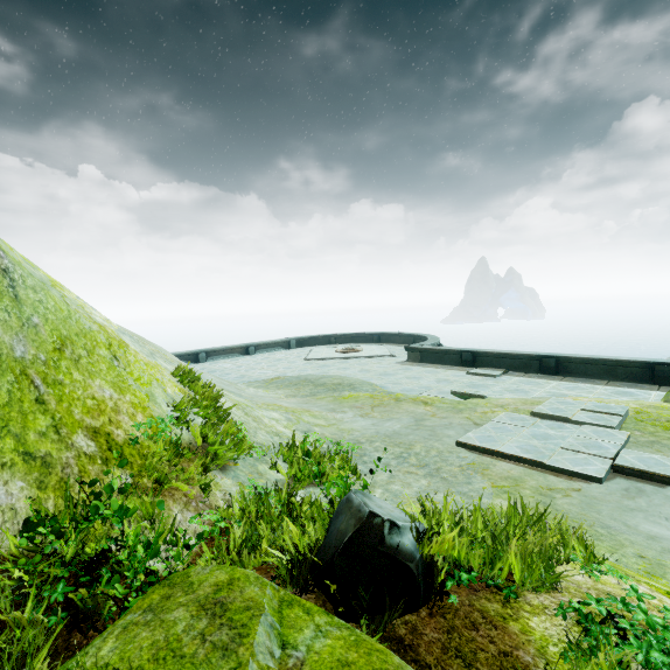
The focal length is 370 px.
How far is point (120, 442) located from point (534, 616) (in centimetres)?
421

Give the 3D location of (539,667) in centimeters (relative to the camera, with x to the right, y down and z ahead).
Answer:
(109, 177, 202)

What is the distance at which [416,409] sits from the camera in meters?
10.0

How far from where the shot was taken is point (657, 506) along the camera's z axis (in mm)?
5040

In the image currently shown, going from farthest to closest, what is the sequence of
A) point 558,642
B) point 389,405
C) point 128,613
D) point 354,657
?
point 389,405 → point 128,613 → point 558,642 → point 354,657

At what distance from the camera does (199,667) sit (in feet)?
5.73

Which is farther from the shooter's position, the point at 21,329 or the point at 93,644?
the point at 21,329

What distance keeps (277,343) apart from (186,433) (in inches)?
940

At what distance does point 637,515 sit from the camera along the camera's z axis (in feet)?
16.0

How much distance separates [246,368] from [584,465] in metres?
18.2

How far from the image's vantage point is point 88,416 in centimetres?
424

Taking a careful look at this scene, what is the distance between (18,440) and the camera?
3602 millimetres

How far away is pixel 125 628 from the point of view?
7.35 feet

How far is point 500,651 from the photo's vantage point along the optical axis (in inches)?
83.7

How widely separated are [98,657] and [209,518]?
2230 mm

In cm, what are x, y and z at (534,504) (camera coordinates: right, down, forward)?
(271, 232, 510)

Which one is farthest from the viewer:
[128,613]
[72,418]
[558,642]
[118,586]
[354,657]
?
[72,418]

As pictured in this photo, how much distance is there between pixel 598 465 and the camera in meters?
5.97

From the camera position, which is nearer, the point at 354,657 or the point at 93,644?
the point at 354,657

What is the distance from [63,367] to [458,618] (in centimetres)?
461

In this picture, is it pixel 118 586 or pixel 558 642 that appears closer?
pixel 558 642

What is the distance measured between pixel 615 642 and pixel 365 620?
4.38 feet

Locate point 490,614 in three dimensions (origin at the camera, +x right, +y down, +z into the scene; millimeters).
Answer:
(980, 1757, 2376)
